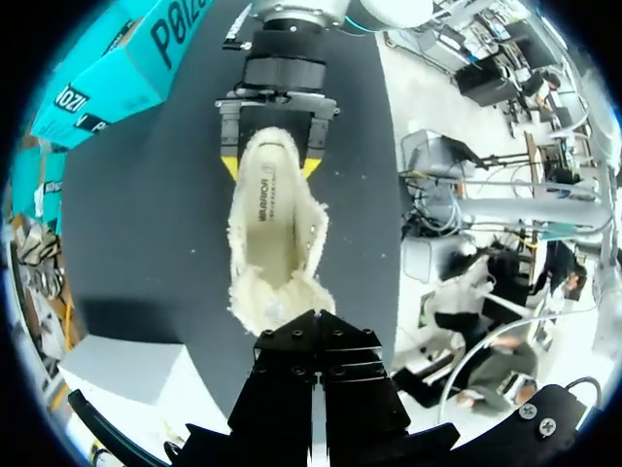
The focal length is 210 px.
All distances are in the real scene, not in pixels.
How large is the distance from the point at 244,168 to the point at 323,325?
0.196 meters

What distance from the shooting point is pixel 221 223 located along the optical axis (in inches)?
9.88

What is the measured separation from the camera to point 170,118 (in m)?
0.206

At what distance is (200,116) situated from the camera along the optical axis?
0.221m

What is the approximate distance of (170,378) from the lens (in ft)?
0.581

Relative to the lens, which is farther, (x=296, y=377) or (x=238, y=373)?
(x=238, y=373)

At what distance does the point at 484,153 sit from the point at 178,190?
2.450 meters

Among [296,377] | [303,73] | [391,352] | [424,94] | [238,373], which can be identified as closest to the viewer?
[296,377]

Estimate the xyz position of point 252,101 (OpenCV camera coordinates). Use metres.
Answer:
(-0.069, -0.146, 0.176)

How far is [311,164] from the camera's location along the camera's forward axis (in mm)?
244

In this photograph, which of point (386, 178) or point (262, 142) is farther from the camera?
point (386, 178)

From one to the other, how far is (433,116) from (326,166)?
1.564 meters

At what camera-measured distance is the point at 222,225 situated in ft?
0.825

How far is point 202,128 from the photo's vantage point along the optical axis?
0.226 meters

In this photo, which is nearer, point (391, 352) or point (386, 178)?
point (386, 178)

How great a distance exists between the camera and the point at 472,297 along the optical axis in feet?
5.100

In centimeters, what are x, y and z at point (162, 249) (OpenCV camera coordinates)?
(-21.6, 1.4, 22.9)

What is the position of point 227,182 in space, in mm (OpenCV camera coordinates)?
(-118, -75, 247)

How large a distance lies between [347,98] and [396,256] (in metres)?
0.279

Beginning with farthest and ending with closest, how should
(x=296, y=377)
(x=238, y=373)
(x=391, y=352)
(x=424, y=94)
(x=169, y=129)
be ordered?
1. (x=424, y=94)
2. (x=391, y=352)
3. (x=238, y=373)
4. (x=169, y=129)
5. (x=296, y=377)

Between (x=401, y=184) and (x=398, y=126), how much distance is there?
0.454 meters

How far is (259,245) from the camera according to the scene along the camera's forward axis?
0.232m

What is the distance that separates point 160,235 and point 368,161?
32.9 cm
